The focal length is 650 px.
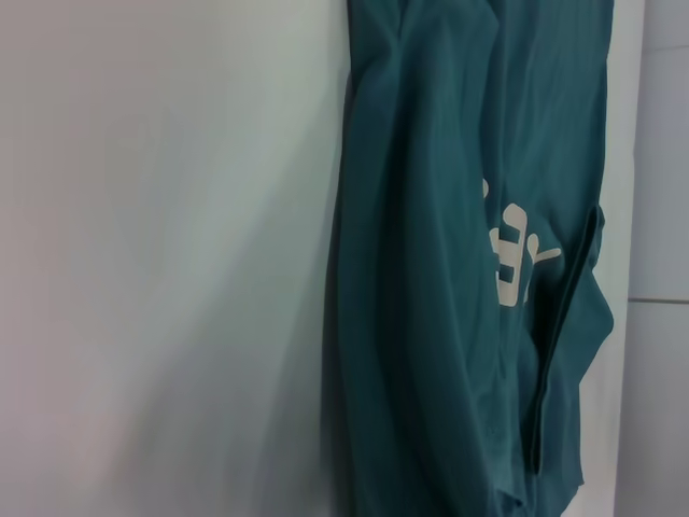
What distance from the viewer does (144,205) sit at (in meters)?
0.151

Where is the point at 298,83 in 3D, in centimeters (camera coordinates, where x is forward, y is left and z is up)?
(20.4, 1.2, 5.6)

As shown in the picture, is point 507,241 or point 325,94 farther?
point 507,241

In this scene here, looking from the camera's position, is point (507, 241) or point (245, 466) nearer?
point (245, 466)

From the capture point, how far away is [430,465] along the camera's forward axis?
224 mm

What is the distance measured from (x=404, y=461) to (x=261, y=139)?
11.9cm

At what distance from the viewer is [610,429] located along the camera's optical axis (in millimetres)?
793

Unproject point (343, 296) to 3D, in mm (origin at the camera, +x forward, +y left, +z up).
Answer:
(219, -2, -11)

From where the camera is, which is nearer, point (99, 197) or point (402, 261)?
point (99, 197)

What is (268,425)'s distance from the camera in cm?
19.4

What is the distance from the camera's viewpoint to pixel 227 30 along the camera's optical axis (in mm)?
175

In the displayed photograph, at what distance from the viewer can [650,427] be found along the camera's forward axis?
865 mm

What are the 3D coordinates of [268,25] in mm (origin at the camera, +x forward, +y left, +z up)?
(190, 20, 68)

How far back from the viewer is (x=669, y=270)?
89.5 cm

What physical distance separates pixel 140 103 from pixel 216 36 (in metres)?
0.034

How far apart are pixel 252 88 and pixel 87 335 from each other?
0.084 meters

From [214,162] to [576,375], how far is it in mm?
409

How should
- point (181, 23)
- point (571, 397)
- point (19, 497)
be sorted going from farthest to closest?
point (571, 397)
point (181, 23)
point (19, 497)

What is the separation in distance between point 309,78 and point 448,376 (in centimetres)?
10.8

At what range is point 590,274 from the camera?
1.612ft

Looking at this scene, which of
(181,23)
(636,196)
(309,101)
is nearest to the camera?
(181,23)

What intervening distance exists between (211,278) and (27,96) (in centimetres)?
6.3

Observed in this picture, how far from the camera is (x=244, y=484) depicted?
0.606 ft
